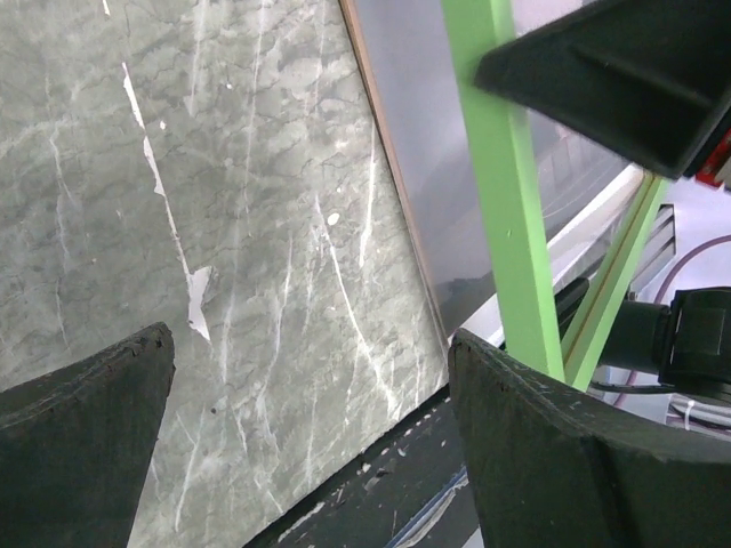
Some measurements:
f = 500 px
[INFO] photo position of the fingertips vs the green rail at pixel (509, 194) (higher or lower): Lower
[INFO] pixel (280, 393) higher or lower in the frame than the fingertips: Lower
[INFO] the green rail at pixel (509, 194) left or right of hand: Right
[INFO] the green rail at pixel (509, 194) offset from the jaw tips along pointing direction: 8.4 cm
